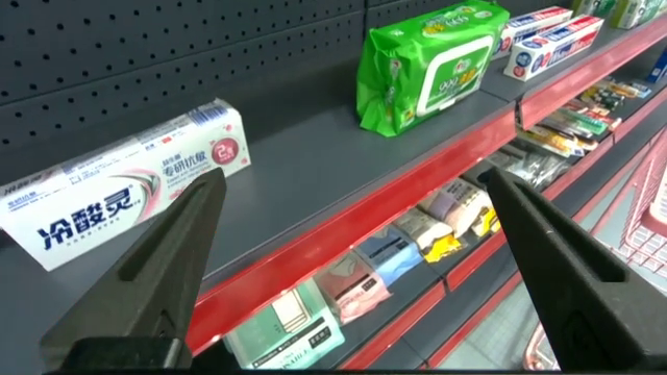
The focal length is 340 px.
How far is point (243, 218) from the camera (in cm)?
30.6
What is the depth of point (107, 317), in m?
0.069
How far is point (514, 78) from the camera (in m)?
0.497
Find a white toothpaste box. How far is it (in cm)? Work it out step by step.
Position in the image: (124, 198)
Edges: (109, 144), (140, 222)
Size in pixels = sqrt((140 - 109)^2 + (222 - 144)^2) = 84 px
Real size: about 7.2 cm
Depth = focal length * real size / size in pixels = 340 * 7.2 / 84 = 29.1 cm
